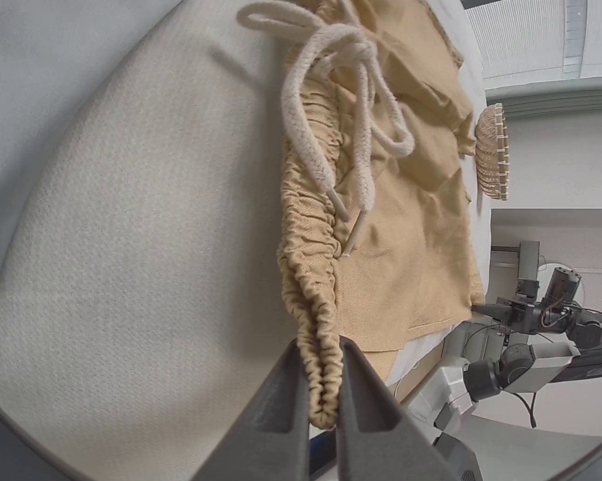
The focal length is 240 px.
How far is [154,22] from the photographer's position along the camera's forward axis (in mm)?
57

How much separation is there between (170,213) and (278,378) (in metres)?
0.069

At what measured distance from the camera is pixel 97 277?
2.73 inches

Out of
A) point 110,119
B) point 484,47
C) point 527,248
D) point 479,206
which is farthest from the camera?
point 527,248

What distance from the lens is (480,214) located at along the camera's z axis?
572 mm

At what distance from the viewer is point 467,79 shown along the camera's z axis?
0.493m

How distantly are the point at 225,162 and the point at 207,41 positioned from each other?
0.056 m

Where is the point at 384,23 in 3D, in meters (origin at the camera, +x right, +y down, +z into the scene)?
(0.061, -0.161, 0.133)

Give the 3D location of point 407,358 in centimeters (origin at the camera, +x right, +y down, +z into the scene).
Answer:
(13.2, 15.2, 27.7)

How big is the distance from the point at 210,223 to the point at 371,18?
0.172 m

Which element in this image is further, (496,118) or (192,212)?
(496,118)

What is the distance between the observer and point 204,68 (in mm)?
84

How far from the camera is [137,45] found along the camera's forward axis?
6.4cm

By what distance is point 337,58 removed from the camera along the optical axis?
0.290 feet

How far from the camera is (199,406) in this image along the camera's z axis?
0.320 feet

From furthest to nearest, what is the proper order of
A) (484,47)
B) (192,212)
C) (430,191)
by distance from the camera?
(484,47)
(430,191)
(192,212)

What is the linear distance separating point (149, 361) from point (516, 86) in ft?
7.203

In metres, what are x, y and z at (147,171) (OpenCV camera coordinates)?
(-0.056, -0.024, 0.078)

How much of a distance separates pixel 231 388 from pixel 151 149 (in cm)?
11.1

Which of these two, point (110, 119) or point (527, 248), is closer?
point (110, 119)

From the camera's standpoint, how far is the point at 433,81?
0.154 meters

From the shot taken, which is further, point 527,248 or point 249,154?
point 527,248

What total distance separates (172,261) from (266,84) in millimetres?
93
